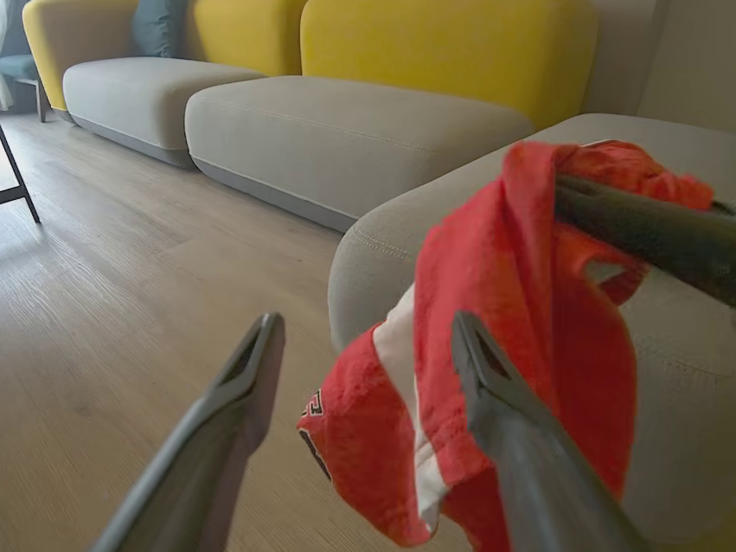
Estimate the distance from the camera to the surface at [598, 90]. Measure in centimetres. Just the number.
132
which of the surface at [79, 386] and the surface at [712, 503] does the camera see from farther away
surface at [79, 386]
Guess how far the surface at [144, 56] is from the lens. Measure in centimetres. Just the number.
214
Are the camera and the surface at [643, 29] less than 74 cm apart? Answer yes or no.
no
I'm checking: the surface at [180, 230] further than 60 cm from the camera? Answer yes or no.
yes
